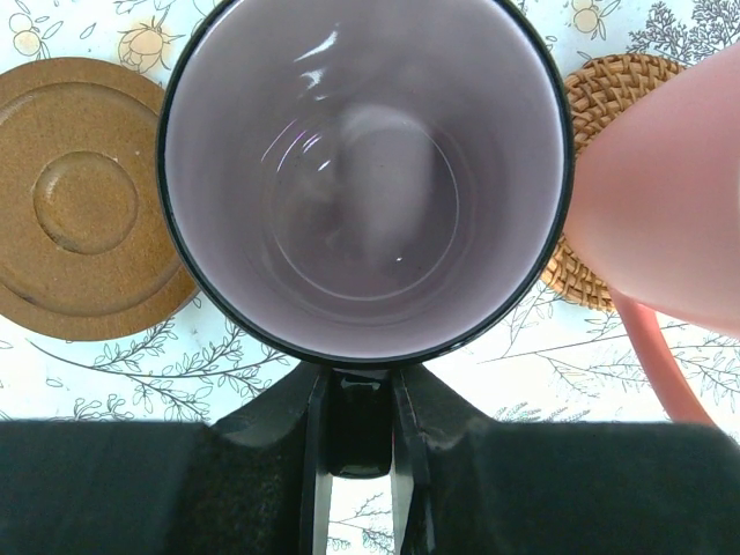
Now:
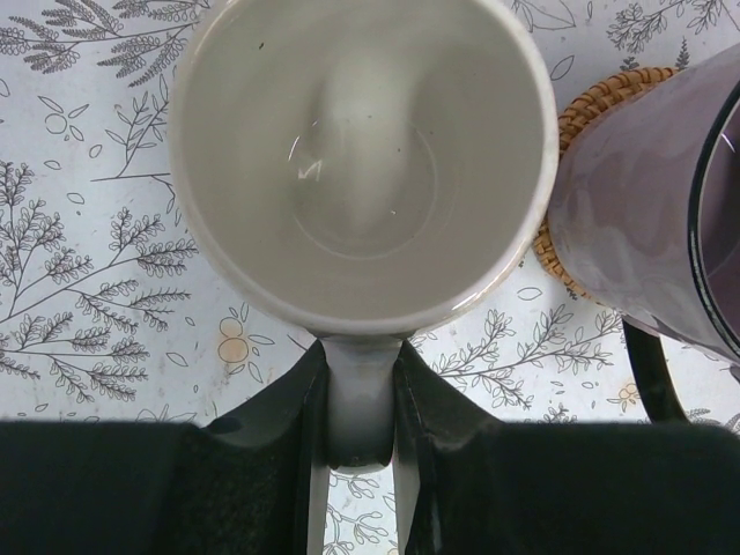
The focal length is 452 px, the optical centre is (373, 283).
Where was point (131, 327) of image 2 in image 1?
out of view
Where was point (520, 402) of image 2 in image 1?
hidden
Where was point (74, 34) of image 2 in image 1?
out of view
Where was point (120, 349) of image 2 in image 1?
out of view
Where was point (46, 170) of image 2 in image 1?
out of view
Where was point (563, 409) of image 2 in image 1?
hidden
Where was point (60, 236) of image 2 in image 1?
out of view
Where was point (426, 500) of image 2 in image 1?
on the gripper
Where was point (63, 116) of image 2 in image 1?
out of view
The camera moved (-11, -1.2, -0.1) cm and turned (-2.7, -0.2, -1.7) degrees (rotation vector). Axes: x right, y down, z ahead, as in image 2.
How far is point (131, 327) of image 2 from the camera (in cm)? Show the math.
Match in image 1: out of view, so can't triangulate
Depth ≈ 18.6 cm
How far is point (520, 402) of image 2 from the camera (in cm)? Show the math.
Match in image 1: hidden, so can't triangulate
Depth ≈ 19.8 cm
